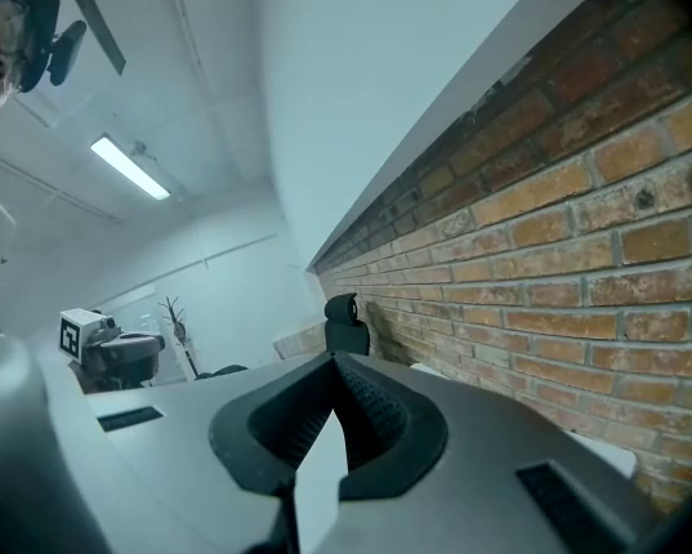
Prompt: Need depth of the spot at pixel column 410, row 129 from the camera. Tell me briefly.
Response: Maybe 25.2 centimeters.

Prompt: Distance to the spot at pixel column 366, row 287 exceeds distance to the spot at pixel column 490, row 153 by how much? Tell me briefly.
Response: By about 86.0 centimeters.

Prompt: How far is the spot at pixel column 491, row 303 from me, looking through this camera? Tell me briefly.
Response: 39.6 centimeters from the camera.

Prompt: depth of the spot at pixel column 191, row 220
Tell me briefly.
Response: Maybe 244.4 centimeters.

